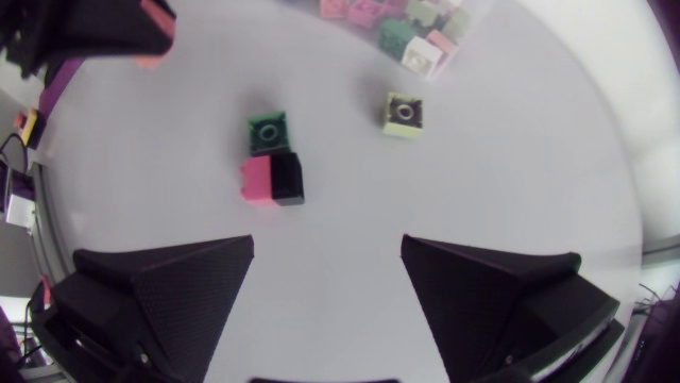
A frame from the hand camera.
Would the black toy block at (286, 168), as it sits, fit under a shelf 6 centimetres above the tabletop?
Yes

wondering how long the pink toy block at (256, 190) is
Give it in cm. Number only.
3.4

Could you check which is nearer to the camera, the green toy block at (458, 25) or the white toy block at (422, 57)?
green toy block

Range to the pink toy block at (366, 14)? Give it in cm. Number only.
19.9

